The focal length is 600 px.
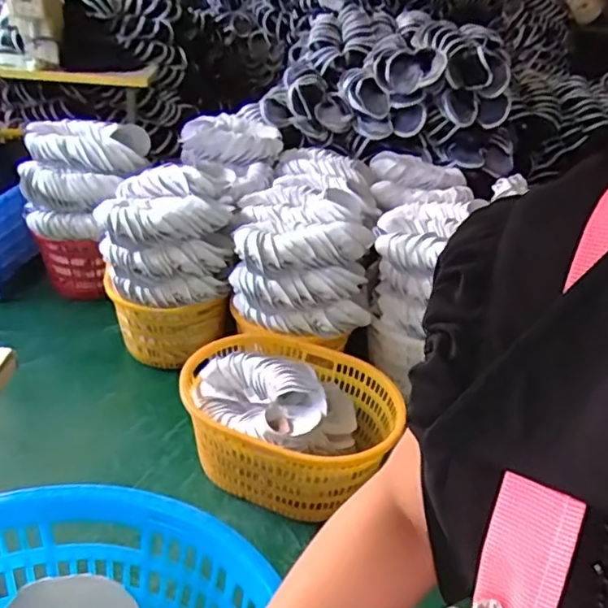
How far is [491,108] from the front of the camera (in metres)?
2.296

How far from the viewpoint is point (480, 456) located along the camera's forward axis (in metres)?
0.207

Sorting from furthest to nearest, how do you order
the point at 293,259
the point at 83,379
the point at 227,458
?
the point at 83,379 > the point at 293,259 > the point at 227,458

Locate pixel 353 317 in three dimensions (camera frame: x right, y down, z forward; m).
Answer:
(0.143, 0.039, 1.752)

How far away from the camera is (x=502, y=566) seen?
20.0 cm

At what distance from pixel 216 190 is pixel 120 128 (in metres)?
0.513

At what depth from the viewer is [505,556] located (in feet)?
0.658

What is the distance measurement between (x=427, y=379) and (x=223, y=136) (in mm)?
2048

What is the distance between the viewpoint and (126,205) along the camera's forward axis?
1769 millimetres

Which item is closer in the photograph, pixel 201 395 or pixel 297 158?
pixel 201 395

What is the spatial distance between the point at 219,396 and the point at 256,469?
0.227 m

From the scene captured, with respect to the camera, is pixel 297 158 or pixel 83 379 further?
pixel 297 158

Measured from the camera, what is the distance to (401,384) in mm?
1860

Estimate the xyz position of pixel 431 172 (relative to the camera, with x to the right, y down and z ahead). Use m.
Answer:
(0.476, -0.491, 2.256)

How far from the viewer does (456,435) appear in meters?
0.211

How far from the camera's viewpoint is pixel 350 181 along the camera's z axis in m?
2.099

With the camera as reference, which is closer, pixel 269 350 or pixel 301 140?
pixel 269 350

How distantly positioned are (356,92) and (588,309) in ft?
7.468

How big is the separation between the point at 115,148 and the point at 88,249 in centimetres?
37.2

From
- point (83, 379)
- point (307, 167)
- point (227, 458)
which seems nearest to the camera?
point (227, 458)

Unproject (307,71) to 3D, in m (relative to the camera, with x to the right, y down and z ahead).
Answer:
(0.015, -0.924, 2.399)

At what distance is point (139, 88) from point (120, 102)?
0.104 meters

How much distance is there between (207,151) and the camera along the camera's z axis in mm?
2146
